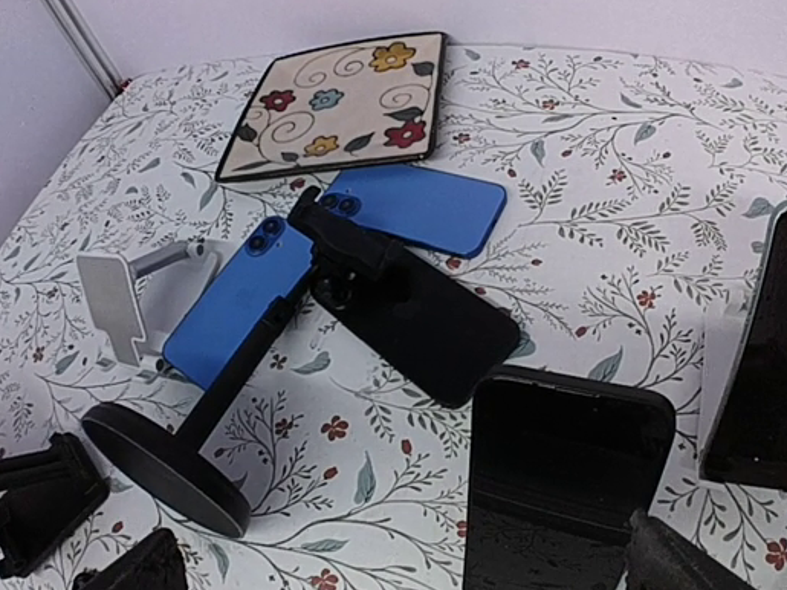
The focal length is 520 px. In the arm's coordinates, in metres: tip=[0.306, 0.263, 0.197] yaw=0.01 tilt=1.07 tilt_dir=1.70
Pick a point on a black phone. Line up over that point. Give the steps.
Black phone: at (569, 450)
Going straight down, the gripper lands at: (482, 588)
Error right in the image ≈ 0.041 m
Error up in the image ≈ 0.042 m
Image right, in the arm's axes = (cos(yaw), sin(yaw)) = (cos(0.01), sin(0.01)) = (1.000, 0.010)
Image up, in the arm's axes = (-sin(yaw), cos(yaw)) = (-0.010, 1.000)
Move = error right · image right + error up · image up = 0.041 · (1.000, 0.010) + 0.042 · (-0.010, 1.000) = (0.041, 0.042) m
Goal = tip + move = (0.306, 0.263) + (0.041, 0.042) = (0.347, 0.305) m
Distance to move = √(0.041² + 0.042²) = 0.059 m
Already lined up (within 0.02 m)? 0.059 ≥ 0.02, so no
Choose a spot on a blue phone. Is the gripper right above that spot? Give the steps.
Blue phone: at (266, 269)
Going straight down, the gripper lands at: (482, 588)
Error right in the image ≈ -0.144 m
Error up in the image ≈ 0.230 m
Image right, in the arm's axes = (cos(yaw), sin(yaw)) = (cos(0.01), sin(0.01)) = (1.000, 0.010)
Image up, in the arm's axes = (-sin(yaw), cos(yaw)) = (-0.010, 1.000)
Move = error right · image right + error up · image up = -0.144 · (1.000, 0.010) + 0.230 · (-0.010, 1.000) = (-0.146, 0.229) m
Goal = tip + move = (0.306, 0.263) + (-0.146, 0.229) = (0.160, 0.492) m
Distance to move = √((-0.146)² + 0.229²) = 0.272 m
Lined up (within 0.02 m)? 0.272 ≥ 0.02, so no
